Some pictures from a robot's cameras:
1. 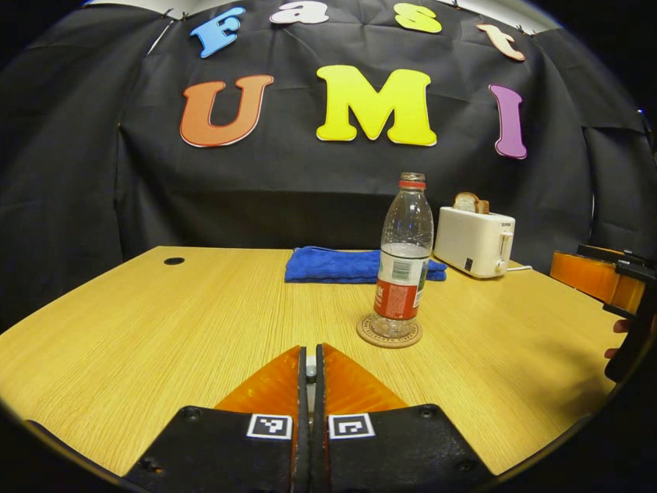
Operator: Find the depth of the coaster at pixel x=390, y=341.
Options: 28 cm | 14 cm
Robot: 28 cm
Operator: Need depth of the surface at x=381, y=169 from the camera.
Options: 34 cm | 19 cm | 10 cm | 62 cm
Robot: 62 cm
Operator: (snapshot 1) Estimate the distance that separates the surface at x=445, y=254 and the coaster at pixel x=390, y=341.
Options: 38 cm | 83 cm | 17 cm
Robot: 38 cm
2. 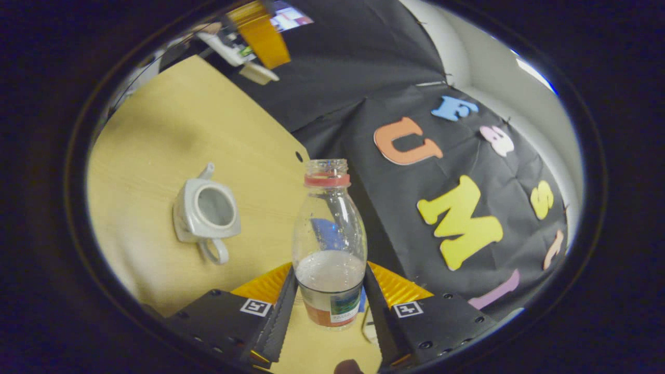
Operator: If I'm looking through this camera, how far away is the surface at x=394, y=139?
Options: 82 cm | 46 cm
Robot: 82 cm
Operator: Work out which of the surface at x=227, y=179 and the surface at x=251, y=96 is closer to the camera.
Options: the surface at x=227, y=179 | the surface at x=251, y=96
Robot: the surface at x=227, y=179
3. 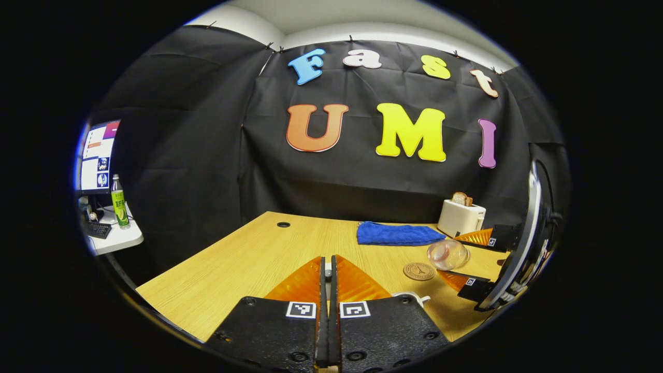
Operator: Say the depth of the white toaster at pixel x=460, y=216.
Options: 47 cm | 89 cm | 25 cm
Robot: 47 cm
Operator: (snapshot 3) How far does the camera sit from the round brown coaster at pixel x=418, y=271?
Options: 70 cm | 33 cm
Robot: 33 cm
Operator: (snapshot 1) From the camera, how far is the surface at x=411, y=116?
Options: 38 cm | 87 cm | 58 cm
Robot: 58 cm
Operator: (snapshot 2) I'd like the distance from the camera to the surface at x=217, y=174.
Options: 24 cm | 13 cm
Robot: 24 cm
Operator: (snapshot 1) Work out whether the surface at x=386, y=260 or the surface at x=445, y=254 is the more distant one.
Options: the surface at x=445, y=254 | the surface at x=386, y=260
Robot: the surface at x=445, y=254
